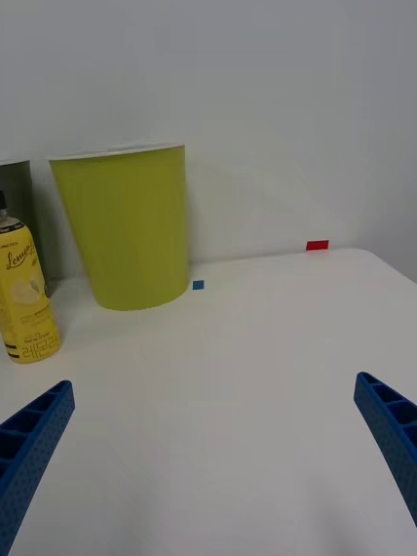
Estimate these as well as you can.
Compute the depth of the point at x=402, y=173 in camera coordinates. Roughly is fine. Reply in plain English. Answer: About 28 inches.
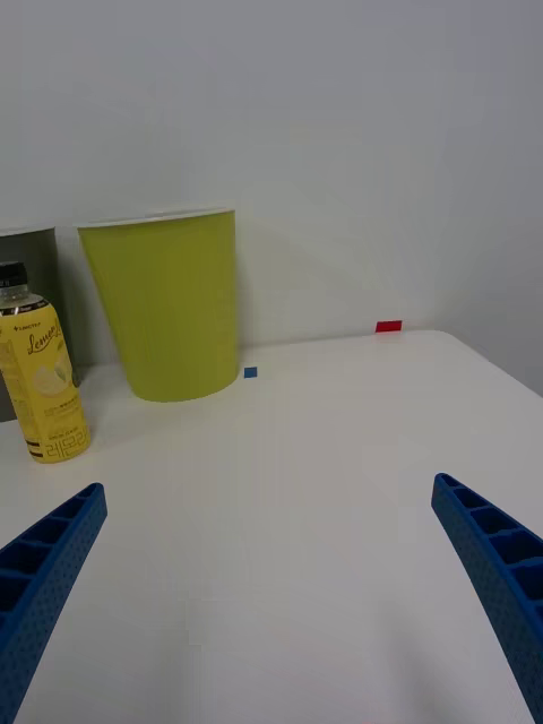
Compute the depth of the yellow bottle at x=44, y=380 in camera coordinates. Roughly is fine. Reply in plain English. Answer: About 17 inches.
